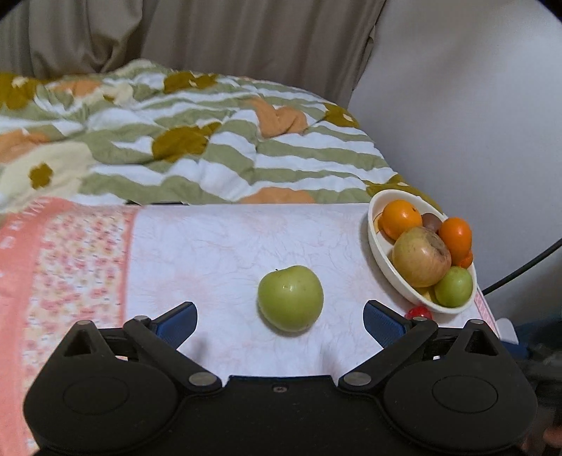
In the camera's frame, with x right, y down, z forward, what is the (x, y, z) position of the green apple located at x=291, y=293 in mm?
[8, 37, 199]

